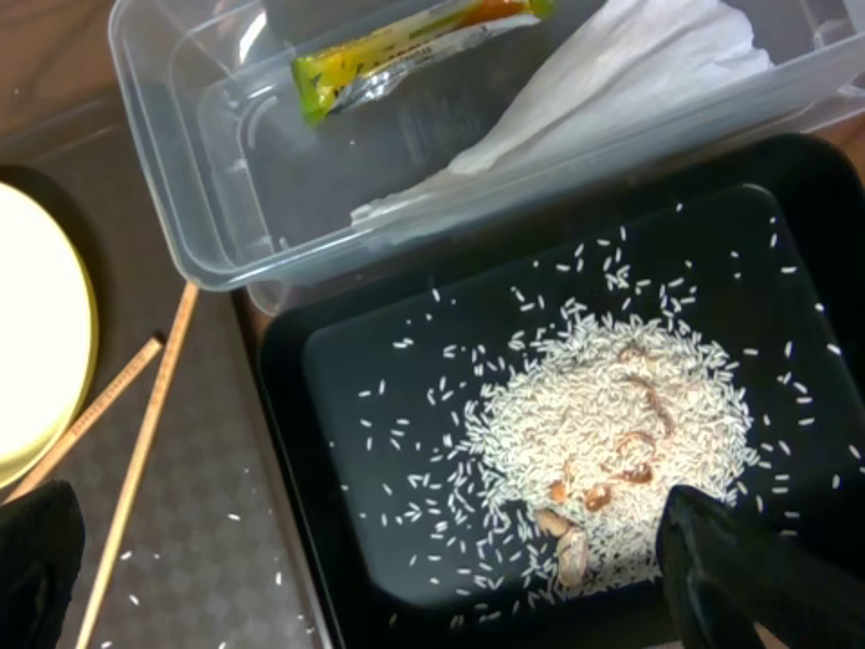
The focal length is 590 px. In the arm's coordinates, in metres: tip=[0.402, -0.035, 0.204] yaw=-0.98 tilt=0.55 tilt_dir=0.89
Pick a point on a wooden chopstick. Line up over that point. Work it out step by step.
Wooden chopstick: pixel (148, 429)
Going straight down, the gripper lands at: (436, 428)
Gap right in the picture: about -0.161 m
Gap up in the picture: about -0.005 m
Picture right, in the arm's axes = (cos(yaw), sin(yaw)) = (cos(-0.98), sin(-0.98)) = (0.557, -0.830)
Picture up, in the arm's axes = (-sin(yaw), cos(yaw)) = (0.830, 0.557)
Move = gap right * picture right + gap up * picture up = -0.161 * (0.557, -0.830) + (-0.005) * (0.830, 0.557) = (-0.094, 0.131) m
Target = tip + move = (0.402, -0.035) + (-0.094, 0.131) = (0.308, 0.096) m
Distance to move = sqrt((-0.094)^2 + 0.131^2) = 0.161 m
Already lined up (within 0.02 m)? 0.161 >= 0.02, so no
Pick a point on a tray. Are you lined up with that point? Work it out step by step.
Tray: pixel (777, 190)
Going straight down, the gripper lands at: (436, 428)
Gap right in the picture: about 0.163 m
Gap up in the picture: about 0.114 m
Picture right, in the arm's axes = (cos(yaw), sin(yaw)) = (cos(-0.98), sin(-0.98)) = (0.557, -0.830)
Picture up, in the arm's axes = (-sin(yaw), cos(yaw)) = (0.830, 0.557)
Move = gap right * picture right + gap up * picture up = 0.163 * (0.557, -0.830) + 0.114 * (0.830, 0.557) = (0.185, -0.072) m
Target = tip + move = (0.402, -0.035) + (0.185, -0.072) = (0.587, -0.107) m
Distance to move = sqrt(0.185^2 + (-0.072)^2) = 0.199 m
Lined up (within 0.02 m)? 0.199 >= 0.02, so no
